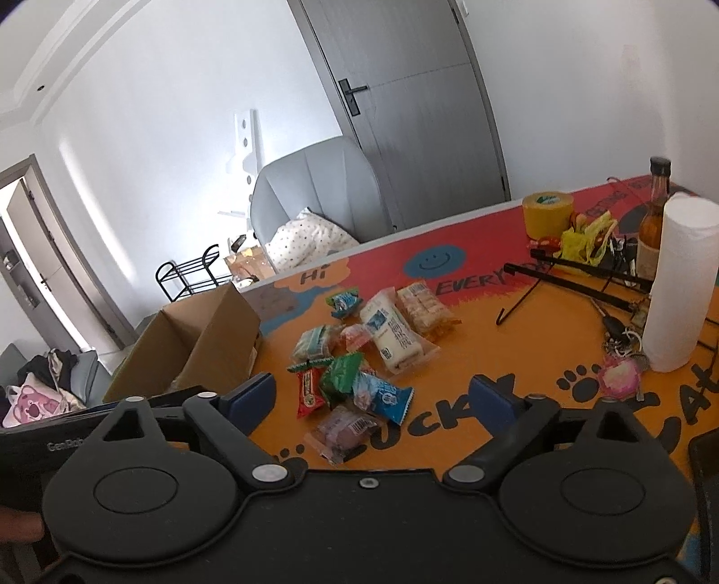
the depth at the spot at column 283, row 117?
5.7 feet
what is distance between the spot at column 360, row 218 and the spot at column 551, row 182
2.8 feet
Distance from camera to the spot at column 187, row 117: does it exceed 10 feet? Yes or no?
no
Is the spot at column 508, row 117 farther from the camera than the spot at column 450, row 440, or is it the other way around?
the spot at column 508, row 117
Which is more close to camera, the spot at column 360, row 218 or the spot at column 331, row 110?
the spot at column 360, row 218
